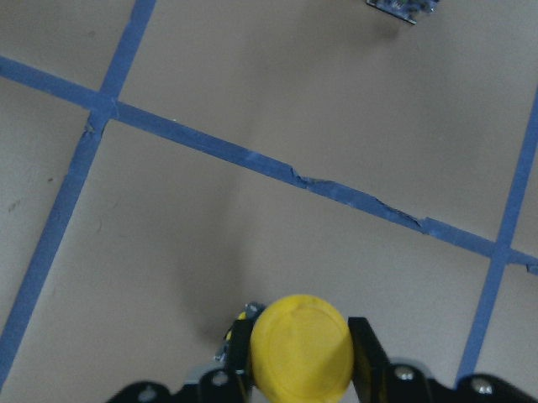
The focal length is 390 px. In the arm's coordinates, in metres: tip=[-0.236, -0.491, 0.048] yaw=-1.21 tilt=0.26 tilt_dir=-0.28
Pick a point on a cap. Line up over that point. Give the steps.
Cap: pixel (301, 358)
Spot straight below the gripper: (300, 343)
Offset right in the image ≈ -0.005 m
Offset up in the image ≈ 0.001 m
Image right, in the arm's axes = (cos(yaw), sin(yaw)) = (cos(-1.21), sin(-1.21)) = (0.353, -0.936)
Image up, in the arm's axes = (-sin(yaw), cos(yaw)) = (0.936, 0.353)
Move = offset right · image right + offset up · image up = -0.005 · (0.353, -0.936) + 0.001 · (0.936, 0.353) = (-0.001, 0.005) m
Goal = tip + move = (-0.236, -0.491) + (-0.001, 0.005) = (-0.237, -0.486) m
Length of the move = √((-0.001)² + 0.005²) = 0.005 m
Already lined up (within 0.02 m)? 0.005 < 0.02, so yes
